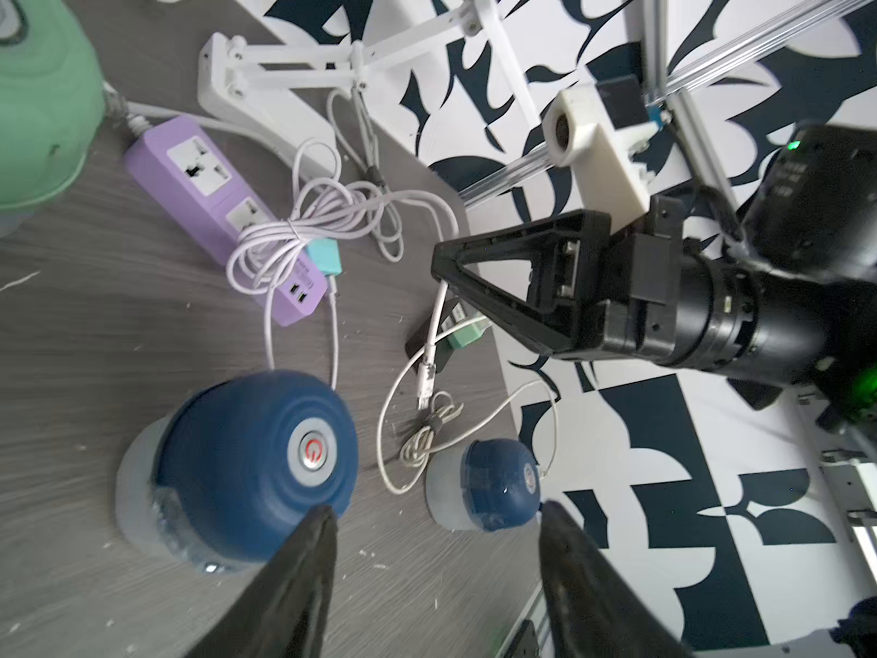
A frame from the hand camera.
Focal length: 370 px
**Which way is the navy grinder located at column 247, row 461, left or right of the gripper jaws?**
I'd say left.

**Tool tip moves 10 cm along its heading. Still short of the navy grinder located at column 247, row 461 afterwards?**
no

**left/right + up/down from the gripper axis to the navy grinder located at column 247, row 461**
Go 7.4 cm left and 2.8 cm down.

